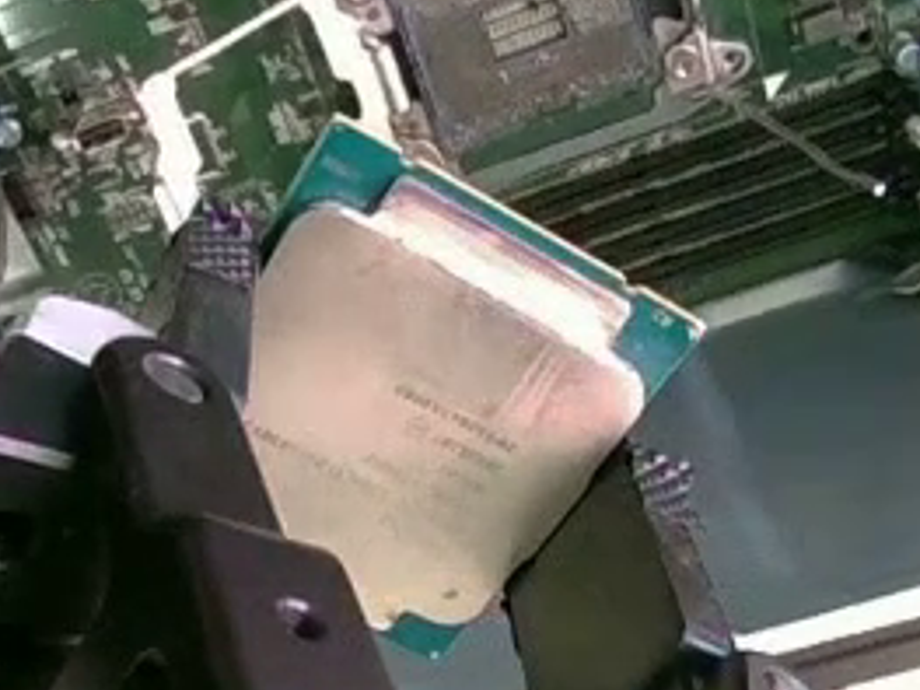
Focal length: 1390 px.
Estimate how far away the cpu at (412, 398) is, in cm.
15.1
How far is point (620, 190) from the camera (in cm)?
36.5
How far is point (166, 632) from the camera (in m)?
0.087
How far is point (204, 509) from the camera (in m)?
0.096
